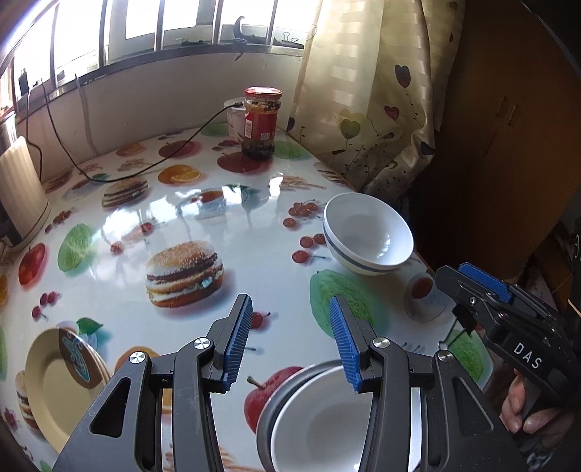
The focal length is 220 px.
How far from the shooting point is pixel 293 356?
0.635 ft

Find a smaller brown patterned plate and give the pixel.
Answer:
(78, 357)

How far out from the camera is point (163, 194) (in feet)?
1.01

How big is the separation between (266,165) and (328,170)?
0.12m

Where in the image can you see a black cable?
[144, 170]

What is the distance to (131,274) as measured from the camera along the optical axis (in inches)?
8.44

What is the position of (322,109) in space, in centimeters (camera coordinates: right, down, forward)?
(8.1, -32.3, 46.2)

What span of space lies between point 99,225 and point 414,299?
0.46 metres

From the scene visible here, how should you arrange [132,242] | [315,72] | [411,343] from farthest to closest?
[315,72]
[132,242]
[411,343]

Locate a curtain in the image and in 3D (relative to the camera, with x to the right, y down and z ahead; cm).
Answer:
(366, 94), at (17.4, -33.7, 39.8)

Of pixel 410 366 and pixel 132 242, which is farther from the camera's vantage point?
pixel 132 242

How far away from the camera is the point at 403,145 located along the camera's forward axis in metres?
0.52

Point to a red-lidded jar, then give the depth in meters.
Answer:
(261,122), 0.343 meters

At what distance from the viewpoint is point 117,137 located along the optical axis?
374 millimetres

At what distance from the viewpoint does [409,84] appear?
370mm

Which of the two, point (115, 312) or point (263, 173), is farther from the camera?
point (263, 173)

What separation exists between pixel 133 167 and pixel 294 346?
1.411 feet

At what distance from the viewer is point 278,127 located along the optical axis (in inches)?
21.12

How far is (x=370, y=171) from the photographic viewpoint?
53.4 centimetres

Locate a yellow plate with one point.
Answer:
(54, 385)

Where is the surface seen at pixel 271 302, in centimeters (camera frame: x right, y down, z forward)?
(-1.8, 6.1, 22.6)

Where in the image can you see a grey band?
[353, 261]

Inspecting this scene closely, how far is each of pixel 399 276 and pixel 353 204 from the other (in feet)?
0.38
